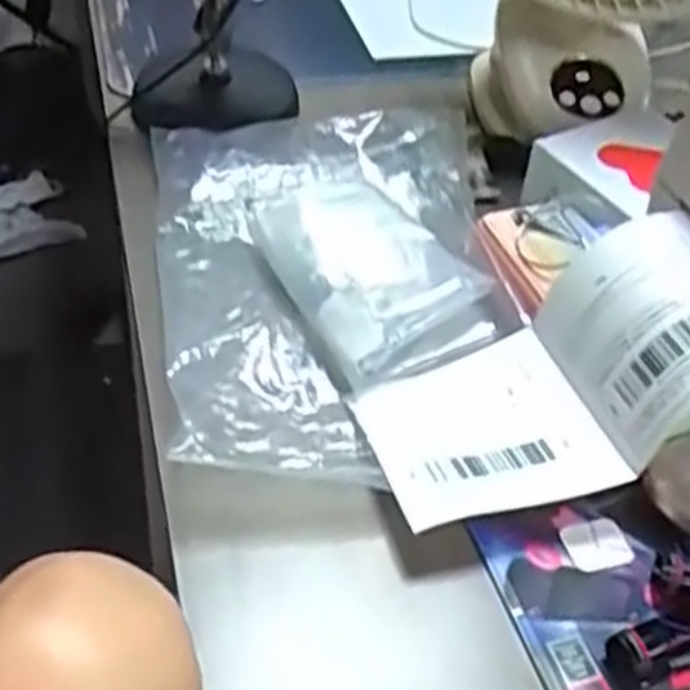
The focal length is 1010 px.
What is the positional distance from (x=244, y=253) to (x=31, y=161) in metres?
1.409

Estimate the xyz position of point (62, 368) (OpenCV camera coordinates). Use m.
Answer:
(-0.442, 0.036, 1.556)

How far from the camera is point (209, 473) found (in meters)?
0.433

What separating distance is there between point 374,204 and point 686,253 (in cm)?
16.7

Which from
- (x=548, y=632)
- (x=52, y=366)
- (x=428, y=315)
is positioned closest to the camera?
(x=548, y=632)

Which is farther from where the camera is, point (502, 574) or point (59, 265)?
point (59, 265)

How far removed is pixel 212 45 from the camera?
642 mm

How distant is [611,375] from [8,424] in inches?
48.38

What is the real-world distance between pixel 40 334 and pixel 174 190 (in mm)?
1066

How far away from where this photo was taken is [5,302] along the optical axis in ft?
5.411

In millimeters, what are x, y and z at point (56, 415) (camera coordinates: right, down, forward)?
(-439, 108, 1508)

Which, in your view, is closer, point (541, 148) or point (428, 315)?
point (428, 315)

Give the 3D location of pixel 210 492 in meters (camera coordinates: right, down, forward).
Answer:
(-0.058, 0.064, 0.432)

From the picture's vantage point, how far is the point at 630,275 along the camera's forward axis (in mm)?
456

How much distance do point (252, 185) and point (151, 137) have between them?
89mm

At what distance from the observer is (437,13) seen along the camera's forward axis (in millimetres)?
848

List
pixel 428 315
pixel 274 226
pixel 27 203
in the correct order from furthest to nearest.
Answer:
1. pixel 27 203
2. pixel 274 226
3. pixel 428 315

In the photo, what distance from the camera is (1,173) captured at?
5.951 ft

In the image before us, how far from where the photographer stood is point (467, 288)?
50.2 centimetres

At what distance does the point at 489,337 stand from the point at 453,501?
0.112m

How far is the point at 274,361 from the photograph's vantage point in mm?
503

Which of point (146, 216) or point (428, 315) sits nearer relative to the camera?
point (428, 315)

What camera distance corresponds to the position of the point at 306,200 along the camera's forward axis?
22.03 inches
